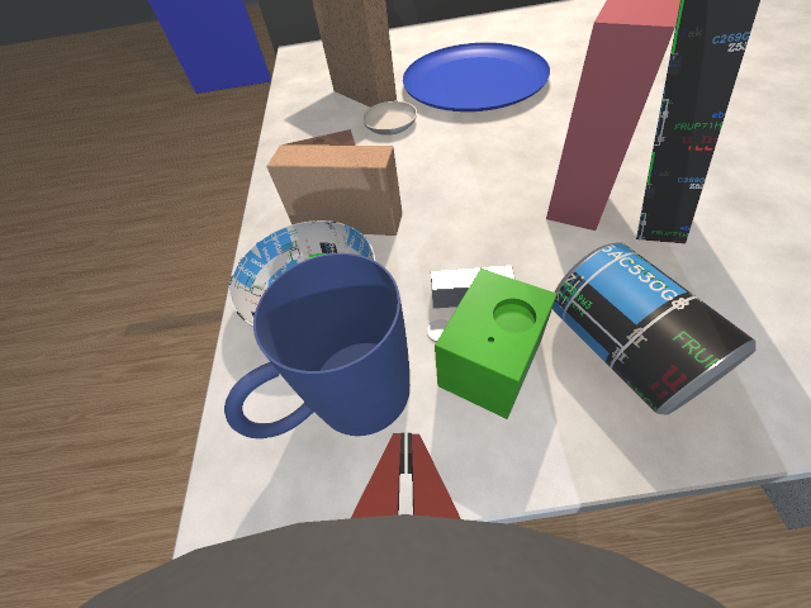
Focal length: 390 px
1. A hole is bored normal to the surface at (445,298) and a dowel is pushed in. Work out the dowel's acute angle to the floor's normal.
90 deg
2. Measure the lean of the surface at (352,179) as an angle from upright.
0 deg
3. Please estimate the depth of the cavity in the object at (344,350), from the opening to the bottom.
0.11 meters
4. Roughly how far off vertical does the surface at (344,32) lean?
0 deg
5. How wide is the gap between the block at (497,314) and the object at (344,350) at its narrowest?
0.02 meters
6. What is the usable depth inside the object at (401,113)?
0.01 meters
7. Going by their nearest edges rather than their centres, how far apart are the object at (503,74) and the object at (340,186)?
0.21 meters
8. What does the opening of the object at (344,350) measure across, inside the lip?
0.08 meters
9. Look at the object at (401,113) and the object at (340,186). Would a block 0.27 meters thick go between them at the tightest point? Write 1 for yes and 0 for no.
0
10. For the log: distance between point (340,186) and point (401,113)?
0.26 meters
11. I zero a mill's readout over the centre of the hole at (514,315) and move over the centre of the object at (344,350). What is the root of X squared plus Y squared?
0.12 meters
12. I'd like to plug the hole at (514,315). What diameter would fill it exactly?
0.03 meters
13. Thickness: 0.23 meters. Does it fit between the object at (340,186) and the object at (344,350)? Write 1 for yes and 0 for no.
0
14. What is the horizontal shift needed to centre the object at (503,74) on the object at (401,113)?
0.16 meters
